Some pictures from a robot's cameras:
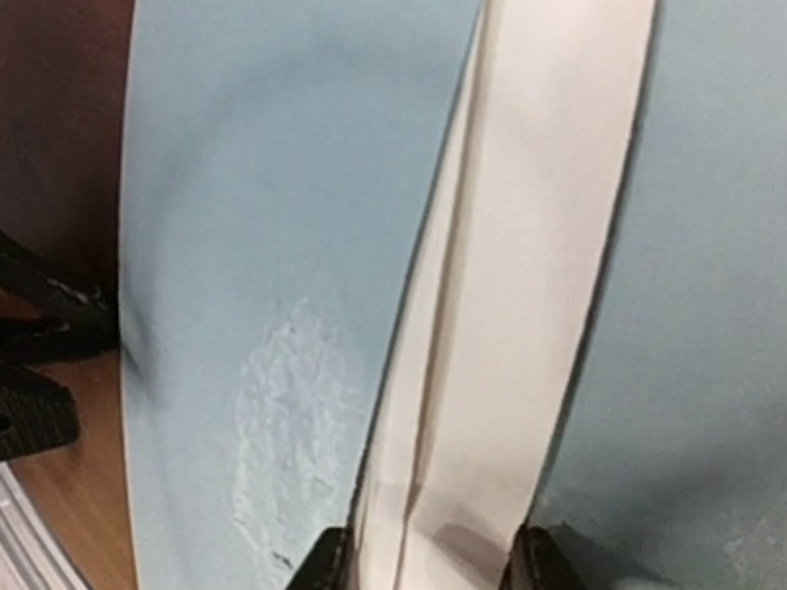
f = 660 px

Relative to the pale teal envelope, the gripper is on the right.
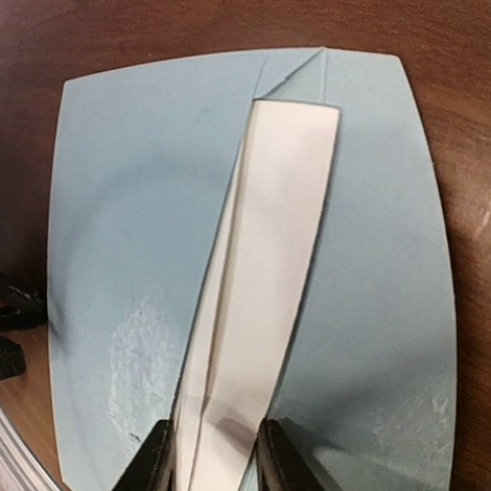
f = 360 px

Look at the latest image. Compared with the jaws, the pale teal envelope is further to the left in the image.
